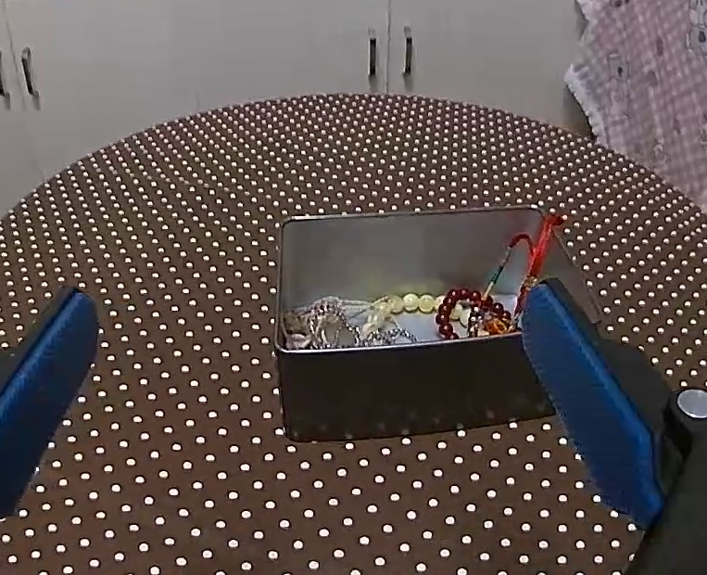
Prompt: Camera-to-pixel (175, 68) range?
Response: 969 millimeters.

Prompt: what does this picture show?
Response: It shows a gripper with blue fingers facing an open metal tin of beaded jewelry on a polka-dot table.

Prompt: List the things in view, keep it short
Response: metal tin, beaded jewelry, silvery chains, red cord, polka-dot table, gripper fingers, cabinets, pink checked fabric

Prompt: How far are pixel (102, 499) and pixel (209, 74) from each other?
Response: 918 millimeters.

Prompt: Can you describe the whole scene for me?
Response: An open metal tin holding beaded and silvery jewelry sits on a round table with a brown, white-dotted cover. Blue gripper fingers come in from the left and right edges. Pale cabinet doors with dark handles are in the background, with pink checked fabric at the upper right.

Prompt: How far off is the round brown polka-dot table at (289, 570) from the rectangular metal tin at (405, 399)?
Response: 89 millimeters.

Prompt: the depth at pixel (102, 499)?
Response: 230 millimeters.

